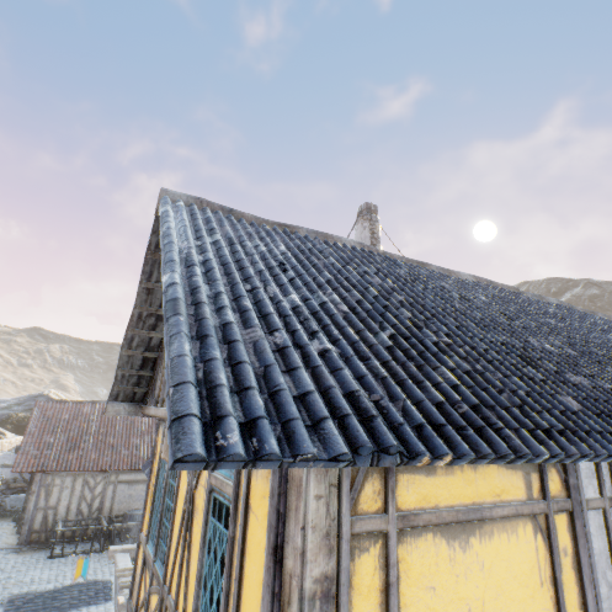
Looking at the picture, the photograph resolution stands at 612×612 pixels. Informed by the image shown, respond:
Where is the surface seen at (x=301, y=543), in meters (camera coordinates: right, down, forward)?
(-0.03, 1.46, 2.57)

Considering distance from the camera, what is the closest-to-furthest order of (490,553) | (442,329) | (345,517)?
(345,517) < (490,553) < (442,329)

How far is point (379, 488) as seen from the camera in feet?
9.56

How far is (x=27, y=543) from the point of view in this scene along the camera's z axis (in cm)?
1791

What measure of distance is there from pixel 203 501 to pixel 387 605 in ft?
7.37

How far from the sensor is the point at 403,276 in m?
6.11

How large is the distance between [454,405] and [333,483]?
3.53ft

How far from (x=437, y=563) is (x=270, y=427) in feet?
6.30

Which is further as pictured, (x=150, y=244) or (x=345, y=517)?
(x=150, y=244)

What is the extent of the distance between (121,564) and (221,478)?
22.8 feet

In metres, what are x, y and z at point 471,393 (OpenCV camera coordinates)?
(1.38, 0.72, 3.36)

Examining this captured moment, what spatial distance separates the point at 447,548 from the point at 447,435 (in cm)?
108

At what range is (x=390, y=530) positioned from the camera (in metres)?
2.85

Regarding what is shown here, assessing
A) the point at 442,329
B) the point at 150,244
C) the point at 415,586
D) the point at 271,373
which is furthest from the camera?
the point at 150,244

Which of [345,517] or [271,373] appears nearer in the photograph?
[271,373]

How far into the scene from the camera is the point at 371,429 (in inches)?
94.7

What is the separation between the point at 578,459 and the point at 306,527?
2.15 metres

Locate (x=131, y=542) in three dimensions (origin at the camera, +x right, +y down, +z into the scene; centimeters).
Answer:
(-747, 1004, 1782)

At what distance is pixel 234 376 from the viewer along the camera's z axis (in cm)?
242

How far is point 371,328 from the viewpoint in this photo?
381cm

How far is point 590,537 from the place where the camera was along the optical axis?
12.6 feet

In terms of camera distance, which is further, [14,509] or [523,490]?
[14,509]

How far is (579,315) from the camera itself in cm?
899
